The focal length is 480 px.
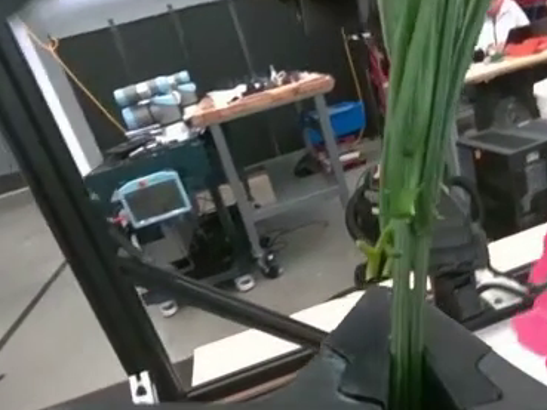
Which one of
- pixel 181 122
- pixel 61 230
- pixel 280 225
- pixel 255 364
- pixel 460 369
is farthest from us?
pixel 280 225

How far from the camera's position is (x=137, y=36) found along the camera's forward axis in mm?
4058

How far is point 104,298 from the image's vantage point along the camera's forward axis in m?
0.487

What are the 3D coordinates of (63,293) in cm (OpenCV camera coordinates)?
(-140.1, 60.6, 345.3)

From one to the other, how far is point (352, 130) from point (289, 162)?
2.014ft

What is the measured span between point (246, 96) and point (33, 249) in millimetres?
2992

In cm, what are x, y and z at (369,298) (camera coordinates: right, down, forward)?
(1.9, 1.9, 9.3)

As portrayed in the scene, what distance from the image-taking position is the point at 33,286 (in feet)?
12.185

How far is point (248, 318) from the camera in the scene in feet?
1.677

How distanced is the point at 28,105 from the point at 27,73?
0.027 meters

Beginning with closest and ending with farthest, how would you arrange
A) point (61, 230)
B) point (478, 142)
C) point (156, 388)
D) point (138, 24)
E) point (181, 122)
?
1. point (61, 230)
2. point (156, 388)
3. point (478, 142)
4. point (181, 122)
5. point (138, 24)

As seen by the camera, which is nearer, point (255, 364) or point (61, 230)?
point (61, 230)

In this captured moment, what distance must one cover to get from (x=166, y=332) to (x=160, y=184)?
0.748 meters

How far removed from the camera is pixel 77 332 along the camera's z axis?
111.34 inches

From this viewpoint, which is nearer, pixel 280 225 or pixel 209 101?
pixel 209 101

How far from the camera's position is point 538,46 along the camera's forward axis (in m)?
2.796

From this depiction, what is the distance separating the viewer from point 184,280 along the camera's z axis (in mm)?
499

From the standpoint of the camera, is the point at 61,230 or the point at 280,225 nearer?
the point at 61,230

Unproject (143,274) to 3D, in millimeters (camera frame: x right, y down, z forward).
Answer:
(-125, 68, 488)

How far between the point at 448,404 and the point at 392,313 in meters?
0.022

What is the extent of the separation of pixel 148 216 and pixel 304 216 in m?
1.219

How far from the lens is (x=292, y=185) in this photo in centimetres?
294.7

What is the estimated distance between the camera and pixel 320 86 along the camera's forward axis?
251.8 centimetres
